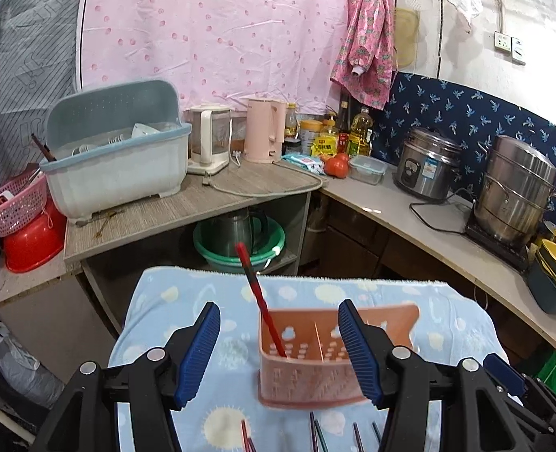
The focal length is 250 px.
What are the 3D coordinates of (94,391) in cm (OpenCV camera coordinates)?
(-5.7, 4.9, 4.8)

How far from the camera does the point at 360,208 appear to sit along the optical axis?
0.750 m

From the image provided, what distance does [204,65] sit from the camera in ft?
2.380

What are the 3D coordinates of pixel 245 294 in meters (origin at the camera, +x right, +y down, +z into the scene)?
(-0.059, 0.123, 0.440)

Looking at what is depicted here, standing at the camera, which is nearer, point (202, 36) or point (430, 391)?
point (430, 391)

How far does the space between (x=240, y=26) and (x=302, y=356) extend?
3.387 ft

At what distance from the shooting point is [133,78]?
0.597m

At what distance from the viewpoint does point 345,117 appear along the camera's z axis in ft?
3.609

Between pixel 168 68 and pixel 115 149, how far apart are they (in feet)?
1.280

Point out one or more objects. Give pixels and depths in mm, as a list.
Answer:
- perforated pink plastic caddy [318, 365]: 200 mm
- red chopstick [261, 300]: 238 mm

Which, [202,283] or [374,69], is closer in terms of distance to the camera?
[202,283]

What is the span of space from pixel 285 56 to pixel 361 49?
0.356 m

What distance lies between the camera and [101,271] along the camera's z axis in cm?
52.5

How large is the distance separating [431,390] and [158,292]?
0.452 m

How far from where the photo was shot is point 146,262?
87.8 cm

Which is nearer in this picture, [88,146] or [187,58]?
[88,146]

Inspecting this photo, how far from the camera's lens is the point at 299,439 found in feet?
0.760

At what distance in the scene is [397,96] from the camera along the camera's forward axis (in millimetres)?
1054
